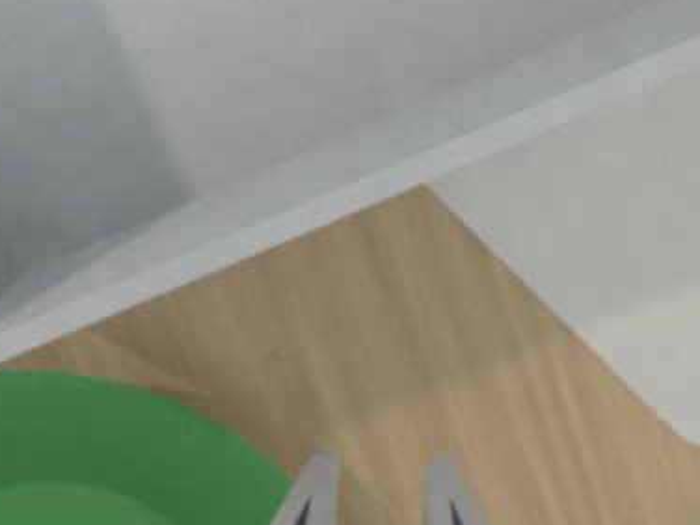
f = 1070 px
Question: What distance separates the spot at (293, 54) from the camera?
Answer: 22.5 centimetres

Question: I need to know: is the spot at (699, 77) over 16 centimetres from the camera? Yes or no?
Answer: yes

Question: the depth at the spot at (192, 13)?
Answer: 22.3 centimetres

